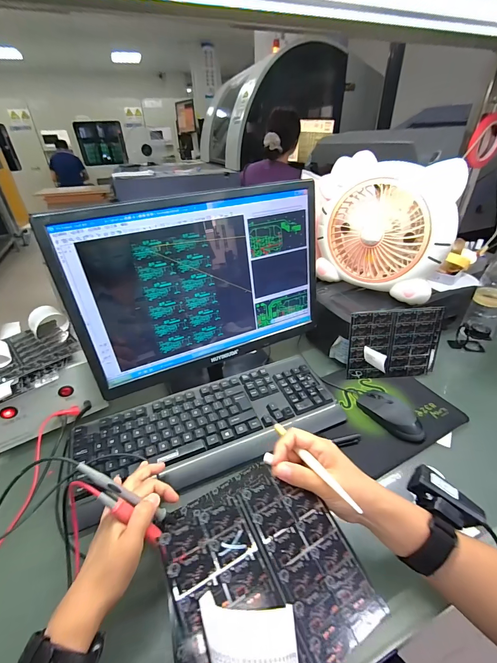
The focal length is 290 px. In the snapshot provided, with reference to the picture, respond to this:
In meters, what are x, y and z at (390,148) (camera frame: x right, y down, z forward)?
(0.724, -0.937, 1.503)

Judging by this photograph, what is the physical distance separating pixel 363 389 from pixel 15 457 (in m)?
0.62

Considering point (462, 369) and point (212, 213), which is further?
point (462, 369)

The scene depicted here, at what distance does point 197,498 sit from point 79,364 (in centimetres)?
28.3

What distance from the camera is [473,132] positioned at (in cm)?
71.2

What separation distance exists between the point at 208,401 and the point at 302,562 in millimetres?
284

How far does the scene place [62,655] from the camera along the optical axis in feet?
0.79

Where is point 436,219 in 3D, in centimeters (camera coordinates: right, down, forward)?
(32.8, -19.5, 51.5)

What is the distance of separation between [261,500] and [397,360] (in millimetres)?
428

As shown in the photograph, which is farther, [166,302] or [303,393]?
[303,393]

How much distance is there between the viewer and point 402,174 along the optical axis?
0.53 metres

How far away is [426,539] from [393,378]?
0.34 metres

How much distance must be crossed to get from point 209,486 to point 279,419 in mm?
147

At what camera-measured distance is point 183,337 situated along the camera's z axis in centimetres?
51.9

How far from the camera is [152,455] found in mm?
437

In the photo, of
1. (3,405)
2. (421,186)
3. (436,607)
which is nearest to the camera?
(436,607)

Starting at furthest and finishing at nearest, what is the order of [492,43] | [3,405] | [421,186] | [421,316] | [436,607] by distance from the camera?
[492,43] → [421,316] → [421,186] → [3,405] → [436,607]

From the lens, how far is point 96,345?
18.01 inches

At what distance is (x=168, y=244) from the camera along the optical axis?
0.45m

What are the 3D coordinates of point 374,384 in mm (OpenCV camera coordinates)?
(252, 107, 588)

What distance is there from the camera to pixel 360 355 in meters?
0.59

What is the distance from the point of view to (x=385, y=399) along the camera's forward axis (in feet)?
1.67

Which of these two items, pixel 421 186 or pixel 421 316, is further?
pixel 421 316
